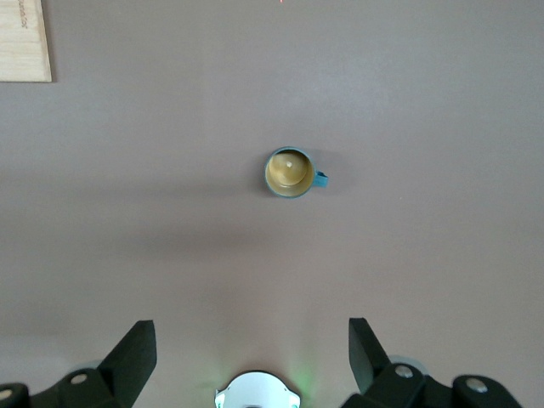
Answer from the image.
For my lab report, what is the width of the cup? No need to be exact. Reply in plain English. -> About 9 cm.
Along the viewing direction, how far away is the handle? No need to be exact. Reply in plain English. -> 60 cm from the camera.
